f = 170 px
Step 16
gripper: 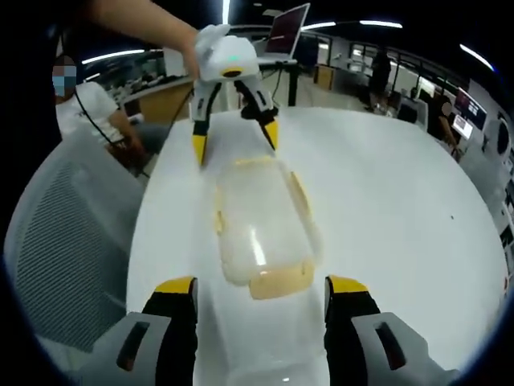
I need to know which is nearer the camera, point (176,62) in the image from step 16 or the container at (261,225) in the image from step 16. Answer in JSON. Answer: {"result": "container at (261,225) in the image from step 16"}
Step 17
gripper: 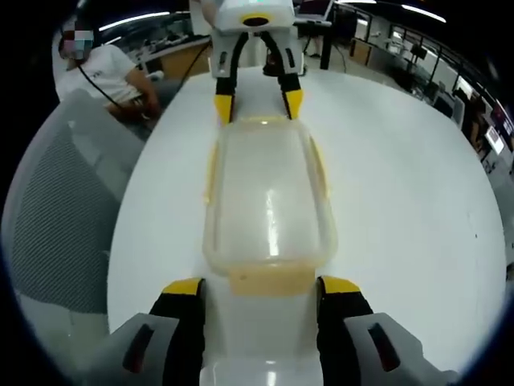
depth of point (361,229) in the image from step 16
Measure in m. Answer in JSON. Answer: {"result_m": 0.192}
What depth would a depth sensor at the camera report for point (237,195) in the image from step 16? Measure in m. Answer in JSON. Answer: {"result_m": 0.230}
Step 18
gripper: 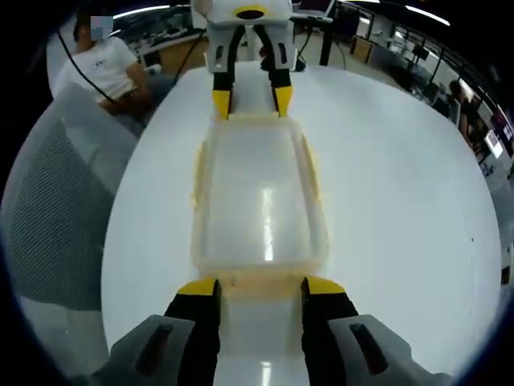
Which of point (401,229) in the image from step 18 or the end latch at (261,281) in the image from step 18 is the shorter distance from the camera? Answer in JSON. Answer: {"result": "end latch at (261,281) in the image from step 18"}
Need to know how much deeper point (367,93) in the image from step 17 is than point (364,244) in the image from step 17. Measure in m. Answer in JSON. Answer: {"result_m": 0.154}
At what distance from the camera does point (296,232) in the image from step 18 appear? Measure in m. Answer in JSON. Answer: {"result_m": 0.140}
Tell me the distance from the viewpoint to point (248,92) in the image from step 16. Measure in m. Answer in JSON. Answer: {"result_m": 0.221}
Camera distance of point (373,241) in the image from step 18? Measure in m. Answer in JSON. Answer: {"result_m": 0.135}
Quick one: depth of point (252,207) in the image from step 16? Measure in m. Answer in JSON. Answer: {"result_m": 0.217}
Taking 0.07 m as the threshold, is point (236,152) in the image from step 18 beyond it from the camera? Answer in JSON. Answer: {"result": true}
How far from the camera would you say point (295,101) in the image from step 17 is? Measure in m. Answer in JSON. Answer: {"result_m": 0.184}
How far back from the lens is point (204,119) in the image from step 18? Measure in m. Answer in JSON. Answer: {"result_m": 0.211}
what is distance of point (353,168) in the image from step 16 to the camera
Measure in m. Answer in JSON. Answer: {"result_m": 0.273}
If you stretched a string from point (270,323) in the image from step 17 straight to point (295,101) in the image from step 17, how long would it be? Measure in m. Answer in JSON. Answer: {"result_m": 0.234}
